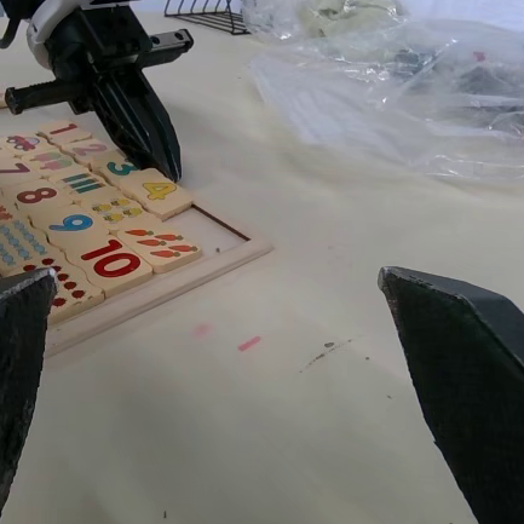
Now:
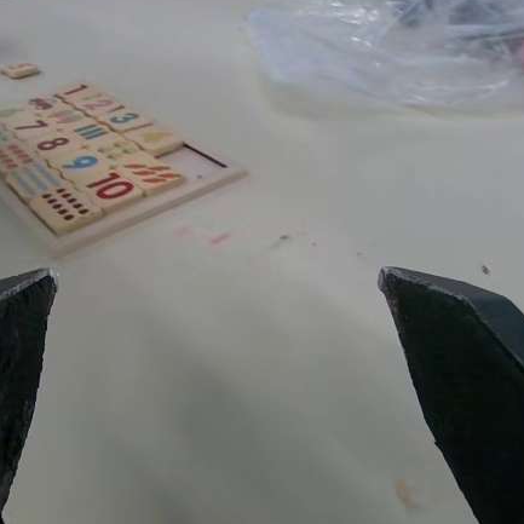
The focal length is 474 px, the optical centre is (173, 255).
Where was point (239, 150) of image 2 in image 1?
[258, 218]
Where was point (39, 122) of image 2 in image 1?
[19, 166]
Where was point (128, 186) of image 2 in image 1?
[134, 261]
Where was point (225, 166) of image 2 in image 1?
[247, 238]
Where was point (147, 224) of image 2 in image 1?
[157, 314]
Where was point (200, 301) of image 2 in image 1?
[240, 440]
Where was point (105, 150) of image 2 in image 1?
[102, 209]
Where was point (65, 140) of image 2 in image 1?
[52, 192]
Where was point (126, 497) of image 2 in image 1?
out of view
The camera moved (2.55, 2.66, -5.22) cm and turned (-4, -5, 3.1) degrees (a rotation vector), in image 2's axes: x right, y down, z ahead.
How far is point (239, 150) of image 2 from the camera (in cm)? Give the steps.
Same point in image 1: (258, 218)
Lens distortion: small
Without the rotation = (258, 218) rotated by (4, 5, -3.1) degrees = (299, 178)
Parallax in x = 299 - 239 = 60 px
Pixels from centre = 299 - 173 = 126 px
Depth = (focal length · move right - pixels from centre · move ahead) / parallax = (474 · 2.55 - 126 · (-5.22)) / 60 = (1208.7 - (-657.72)) / 60 = 1866.42 / 60 = 31.1 cm
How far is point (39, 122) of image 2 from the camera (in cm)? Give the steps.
Same point in image 1: (19, 166)
Lens distortion: small
Without the rotation = (19, 166) rotated by (4, 5, -3.1) degrees = (56, 141)
Parallax in y = 141 - 122 = 19 px
Pixels from centre = 141 - 255 = -114 px
Depth = (focal length · move down - pixels from centre · move ahead) / parallax = (474 · 2.66 - (-114) · (-5.22)) / 19 = (1260.84 - 595.08) / 19 = 665.76 / 19 = 35.0 cm
